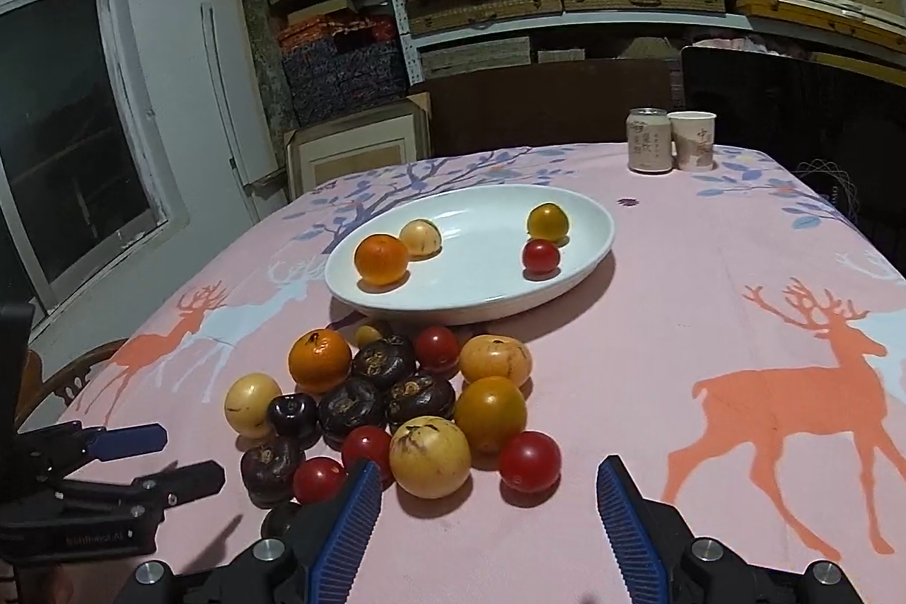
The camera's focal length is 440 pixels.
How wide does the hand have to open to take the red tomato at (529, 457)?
Close to 2.8 centimetres.
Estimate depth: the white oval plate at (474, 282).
That's 35.9 centimetres.
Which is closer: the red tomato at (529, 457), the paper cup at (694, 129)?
The red tomato is nearer the lens.
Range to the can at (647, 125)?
Maybe 50.9 centimetres.
